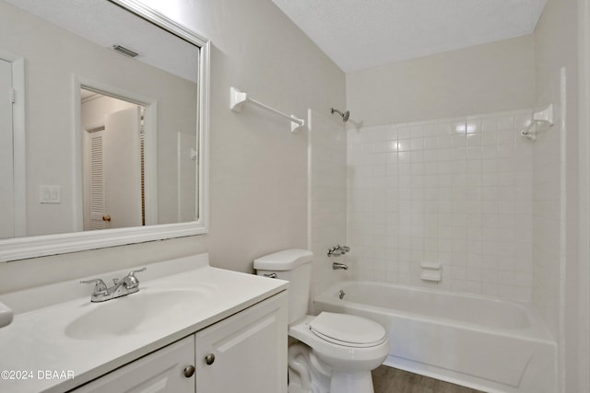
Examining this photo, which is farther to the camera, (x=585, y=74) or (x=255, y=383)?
(x=585, y=74)

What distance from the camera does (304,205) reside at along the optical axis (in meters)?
2.22

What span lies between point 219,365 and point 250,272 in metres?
0.79

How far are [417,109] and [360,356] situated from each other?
214cm

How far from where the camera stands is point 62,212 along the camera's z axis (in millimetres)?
934

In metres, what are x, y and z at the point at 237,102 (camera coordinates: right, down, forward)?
(-0.30, -0.49, 1.53)

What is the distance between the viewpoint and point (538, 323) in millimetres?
1882

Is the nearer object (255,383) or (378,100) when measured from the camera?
(255,383)

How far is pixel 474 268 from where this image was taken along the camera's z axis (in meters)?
2.43

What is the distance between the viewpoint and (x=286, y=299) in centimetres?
116

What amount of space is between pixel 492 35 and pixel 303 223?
206 cm

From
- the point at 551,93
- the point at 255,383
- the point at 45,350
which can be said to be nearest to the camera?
the point at 45,350

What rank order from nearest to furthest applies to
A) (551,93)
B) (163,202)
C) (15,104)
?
1. (15,104)
2. (163,202)
3. (551,93)

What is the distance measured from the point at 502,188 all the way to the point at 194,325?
8.29 ft

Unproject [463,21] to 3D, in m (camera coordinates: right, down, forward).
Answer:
(1.20, -1.25, 2.09)

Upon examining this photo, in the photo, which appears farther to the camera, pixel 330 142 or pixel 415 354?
pixel 330 142

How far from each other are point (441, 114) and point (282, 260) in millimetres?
1947

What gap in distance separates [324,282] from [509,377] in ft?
4.23

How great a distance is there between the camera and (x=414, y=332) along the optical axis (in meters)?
1.98

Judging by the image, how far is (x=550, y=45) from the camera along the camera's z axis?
182 centimetres

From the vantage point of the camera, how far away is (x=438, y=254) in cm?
256

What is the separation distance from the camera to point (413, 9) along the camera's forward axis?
195 centimetres

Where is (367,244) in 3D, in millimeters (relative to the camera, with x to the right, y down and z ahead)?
(702, 465, 2840)
